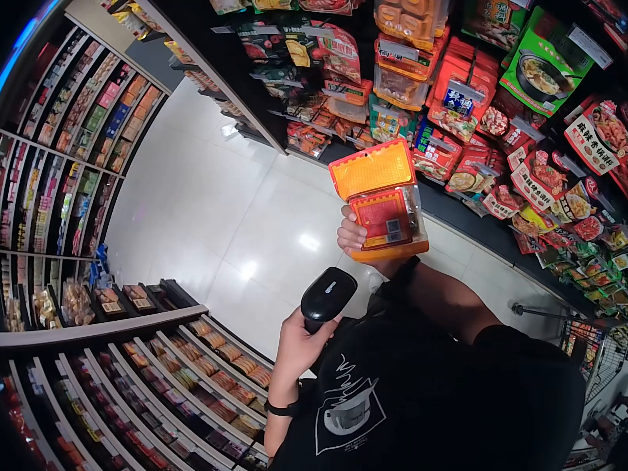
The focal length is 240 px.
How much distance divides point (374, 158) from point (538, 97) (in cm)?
49.2

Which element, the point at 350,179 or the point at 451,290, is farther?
the point at 350,179

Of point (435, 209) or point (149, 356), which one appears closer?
point (149, 356)

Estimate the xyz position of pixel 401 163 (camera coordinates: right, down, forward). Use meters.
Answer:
(0.171, -0.144, 0.440)

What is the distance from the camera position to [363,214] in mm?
464

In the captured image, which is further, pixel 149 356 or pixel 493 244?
pixel 493 244

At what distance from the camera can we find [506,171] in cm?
69.7

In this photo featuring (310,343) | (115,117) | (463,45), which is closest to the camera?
(310,343)

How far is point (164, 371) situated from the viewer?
950 mm

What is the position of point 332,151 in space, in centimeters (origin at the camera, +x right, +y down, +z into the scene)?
(12.4, -58.2, 160.5)

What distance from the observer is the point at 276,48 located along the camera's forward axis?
2.642 ft

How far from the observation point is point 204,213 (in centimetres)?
192.4

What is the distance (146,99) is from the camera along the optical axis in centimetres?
190.7

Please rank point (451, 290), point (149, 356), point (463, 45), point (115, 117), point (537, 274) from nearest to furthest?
point (451, 290), point (463, 45), point (149, 356), point (537, 274), point (115, 117)

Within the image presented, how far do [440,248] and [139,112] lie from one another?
3.27 meters

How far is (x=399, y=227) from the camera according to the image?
1.428 ft

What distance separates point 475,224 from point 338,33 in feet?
4.53

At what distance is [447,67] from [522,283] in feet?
5.10

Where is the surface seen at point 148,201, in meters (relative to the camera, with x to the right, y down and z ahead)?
(-1.715, -0.353, 2.050)

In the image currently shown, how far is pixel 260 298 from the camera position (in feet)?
5.96

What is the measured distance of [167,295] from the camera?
1.69 meters

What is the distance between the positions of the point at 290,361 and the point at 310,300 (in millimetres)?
107

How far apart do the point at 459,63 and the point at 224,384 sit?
184.4cm
